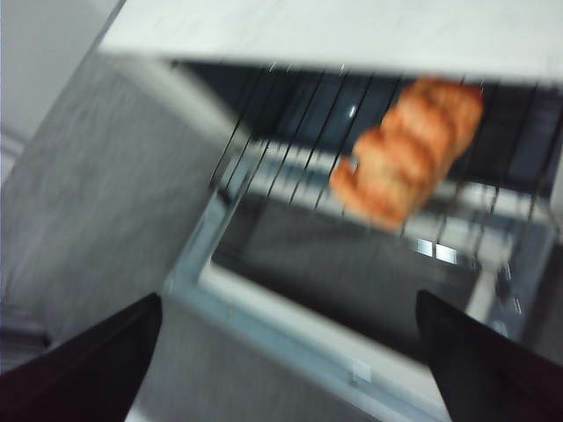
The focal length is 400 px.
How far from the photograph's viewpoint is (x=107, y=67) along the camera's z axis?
67.4 centimetres

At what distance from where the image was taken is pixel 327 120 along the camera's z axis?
39.0 centimetres

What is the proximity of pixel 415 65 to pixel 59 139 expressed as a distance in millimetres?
657

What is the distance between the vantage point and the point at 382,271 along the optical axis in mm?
337

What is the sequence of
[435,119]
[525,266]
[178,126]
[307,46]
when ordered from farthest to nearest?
[178,126] → [525,266] → [435,119] → [307,46]

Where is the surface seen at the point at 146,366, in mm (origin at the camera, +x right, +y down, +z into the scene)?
(-40, 44, 112)

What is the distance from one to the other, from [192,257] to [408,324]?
0.205 meters

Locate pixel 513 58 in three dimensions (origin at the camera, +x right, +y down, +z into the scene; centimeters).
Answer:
(7.7, -5.2, 13.7)

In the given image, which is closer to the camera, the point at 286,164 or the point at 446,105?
the point at 446,105

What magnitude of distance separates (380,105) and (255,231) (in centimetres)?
17.5

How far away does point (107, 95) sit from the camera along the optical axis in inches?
25.19

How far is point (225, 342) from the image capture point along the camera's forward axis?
0.380 meters

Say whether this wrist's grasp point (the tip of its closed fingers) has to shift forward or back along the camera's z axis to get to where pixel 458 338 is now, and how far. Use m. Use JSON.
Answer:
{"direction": "back", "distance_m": 0.028}

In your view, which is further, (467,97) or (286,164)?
(286,164)

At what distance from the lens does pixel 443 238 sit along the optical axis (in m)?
0.322

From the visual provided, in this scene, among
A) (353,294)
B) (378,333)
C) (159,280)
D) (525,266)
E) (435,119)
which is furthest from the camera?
(159,280)

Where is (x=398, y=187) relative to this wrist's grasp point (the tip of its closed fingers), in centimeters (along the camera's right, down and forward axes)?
(6.4, -4.3, 11.2)

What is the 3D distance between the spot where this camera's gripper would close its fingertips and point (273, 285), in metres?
0.260

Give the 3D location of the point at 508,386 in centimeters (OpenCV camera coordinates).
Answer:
(4.3, 3.5, 7.8)

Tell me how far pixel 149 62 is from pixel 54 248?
1.231 ft

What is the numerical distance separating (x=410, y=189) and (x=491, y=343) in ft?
0.510

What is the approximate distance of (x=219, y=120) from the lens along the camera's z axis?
14.23 inches

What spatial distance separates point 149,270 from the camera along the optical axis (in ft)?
1.502

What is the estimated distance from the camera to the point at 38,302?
522mm

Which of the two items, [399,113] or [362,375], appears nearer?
[399,113]

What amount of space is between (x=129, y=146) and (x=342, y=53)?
46.2 cm

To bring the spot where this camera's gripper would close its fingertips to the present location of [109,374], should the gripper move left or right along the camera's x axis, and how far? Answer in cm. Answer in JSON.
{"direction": "left", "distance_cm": 4.3}
